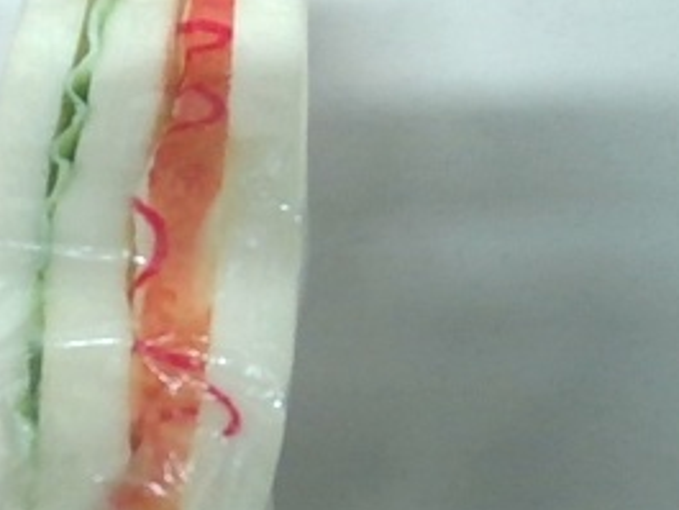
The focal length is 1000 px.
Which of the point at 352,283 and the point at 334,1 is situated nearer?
the point at 334,1

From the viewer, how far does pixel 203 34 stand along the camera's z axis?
5.86 inches

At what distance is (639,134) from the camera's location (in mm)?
274

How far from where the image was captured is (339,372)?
28.9cm

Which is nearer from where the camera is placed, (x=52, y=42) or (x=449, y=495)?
(x=52, y=42)

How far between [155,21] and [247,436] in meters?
0.067

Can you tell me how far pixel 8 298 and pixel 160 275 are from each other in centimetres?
2.0

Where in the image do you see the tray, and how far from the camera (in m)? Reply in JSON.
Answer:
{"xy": [646, 137], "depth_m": 0.274}

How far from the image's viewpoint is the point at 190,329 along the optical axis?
0.125 meters

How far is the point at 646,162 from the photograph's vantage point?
0.907 ft

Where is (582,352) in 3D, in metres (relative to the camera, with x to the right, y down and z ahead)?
(0.067, 0.027, 0.293)

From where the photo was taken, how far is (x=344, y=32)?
0.850ft

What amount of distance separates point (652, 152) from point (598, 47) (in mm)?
32

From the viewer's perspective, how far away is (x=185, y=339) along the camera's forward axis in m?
0.125

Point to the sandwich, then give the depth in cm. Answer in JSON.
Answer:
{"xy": [137, 319], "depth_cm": 12.5}

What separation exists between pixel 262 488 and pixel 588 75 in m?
0.179

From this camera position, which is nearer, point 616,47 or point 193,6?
point 193,6

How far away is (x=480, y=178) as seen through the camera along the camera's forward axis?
0.900 feet

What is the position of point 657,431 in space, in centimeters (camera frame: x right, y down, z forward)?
(9.0, 5.1, 30.2)
